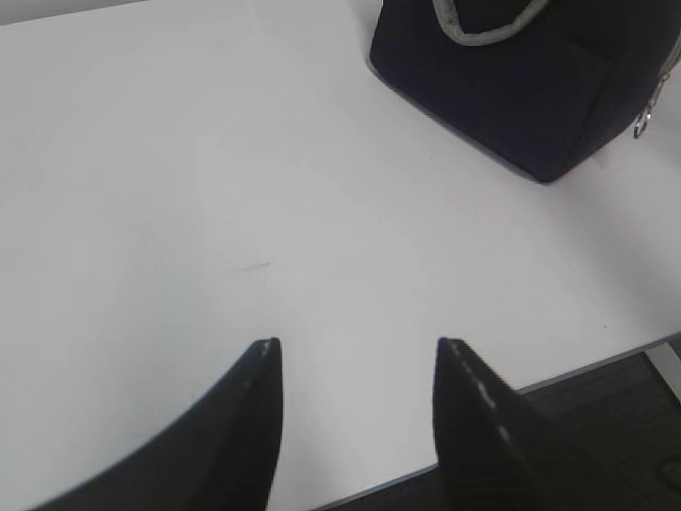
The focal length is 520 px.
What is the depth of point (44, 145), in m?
0.52
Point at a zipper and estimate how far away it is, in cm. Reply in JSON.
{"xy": [665, 71], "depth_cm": 40.9}
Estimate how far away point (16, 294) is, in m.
0.42
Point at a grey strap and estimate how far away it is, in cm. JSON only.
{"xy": [448, 23], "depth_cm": 45.8}
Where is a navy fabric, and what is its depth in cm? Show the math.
Location: (547, 95)
Opposite edges: (400, 91), (651, 91)
Size in pixels = 651 - 400 = 251 px
Actual size ~ 22.8 cm
Distance = focal length * actual size / size in pixels = 520 * 22.8 / 251 = 47.2 cm
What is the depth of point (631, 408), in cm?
113.5
